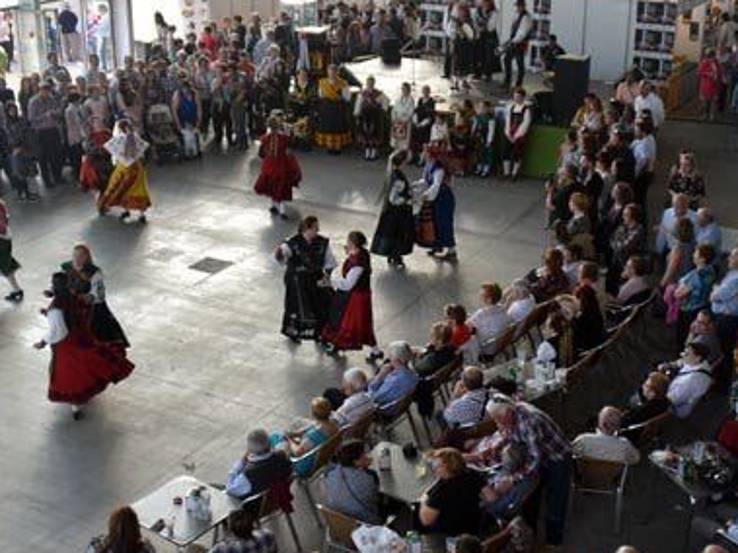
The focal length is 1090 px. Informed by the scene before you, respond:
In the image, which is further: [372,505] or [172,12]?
[172,12]

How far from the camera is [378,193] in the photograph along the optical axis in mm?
16287

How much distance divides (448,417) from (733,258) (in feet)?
11.3

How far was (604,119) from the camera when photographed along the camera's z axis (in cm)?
1540

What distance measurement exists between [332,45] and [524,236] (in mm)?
10543

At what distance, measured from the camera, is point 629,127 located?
1537 centimetres

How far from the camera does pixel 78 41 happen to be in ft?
84.5

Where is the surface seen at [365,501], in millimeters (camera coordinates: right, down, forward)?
(-28, 1542, 7440)

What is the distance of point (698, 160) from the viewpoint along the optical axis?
1779 centimetres

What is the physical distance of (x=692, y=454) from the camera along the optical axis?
311 inches

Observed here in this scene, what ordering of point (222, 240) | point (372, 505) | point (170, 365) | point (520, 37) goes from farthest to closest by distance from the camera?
1. point (520, 37)
2. point (222, 240)
3. point (170, 365)
4. point (372, 505)

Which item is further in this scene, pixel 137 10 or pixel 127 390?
pixel 137 10

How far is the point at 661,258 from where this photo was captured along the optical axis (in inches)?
493

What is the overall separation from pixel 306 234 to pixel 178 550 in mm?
3914

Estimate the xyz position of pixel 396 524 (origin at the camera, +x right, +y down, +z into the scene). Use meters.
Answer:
(0.20, 1.88, 8.21)

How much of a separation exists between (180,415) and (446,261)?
15.6ft

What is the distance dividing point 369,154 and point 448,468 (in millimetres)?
11430

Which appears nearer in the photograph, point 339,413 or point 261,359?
point 339,413

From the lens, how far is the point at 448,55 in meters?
23.3

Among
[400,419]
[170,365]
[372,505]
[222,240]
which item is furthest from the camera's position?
[222,240]

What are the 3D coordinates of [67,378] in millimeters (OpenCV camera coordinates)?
(-2718, 921, 9676)

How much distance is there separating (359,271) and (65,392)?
2.95 m

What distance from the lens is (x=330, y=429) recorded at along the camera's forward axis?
815 centimetres
